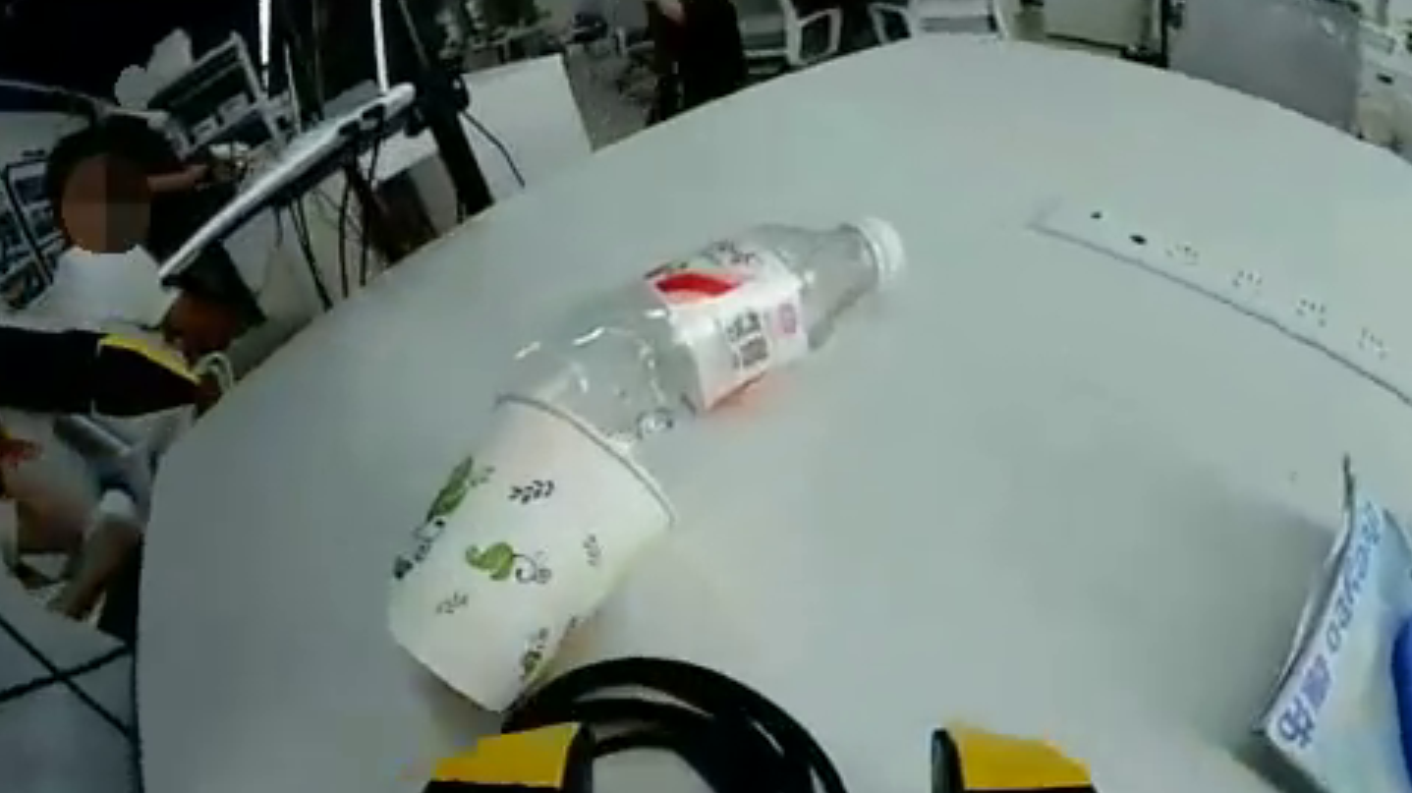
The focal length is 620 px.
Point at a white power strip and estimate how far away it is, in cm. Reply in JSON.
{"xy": [1089, 225], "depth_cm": 31.4}
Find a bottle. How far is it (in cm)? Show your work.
Location: (649, 355)
Edge pixels: (678, 263), (747, 383)
Size in the image = sqrt((747 - 678)**2 + (383 - 263)**2) = 138 px
Physical size ~ 5.5 cm
Distance = focal length * physical size / size in the image = 620 * 5.5 / 138 = 24.7 cm
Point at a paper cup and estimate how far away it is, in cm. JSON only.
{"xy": [540, 520], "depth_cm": 16.2}
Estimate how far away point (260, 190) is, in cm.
34.1
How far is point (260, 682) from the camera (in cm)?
19.8
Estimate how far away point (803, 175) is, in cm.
42.6
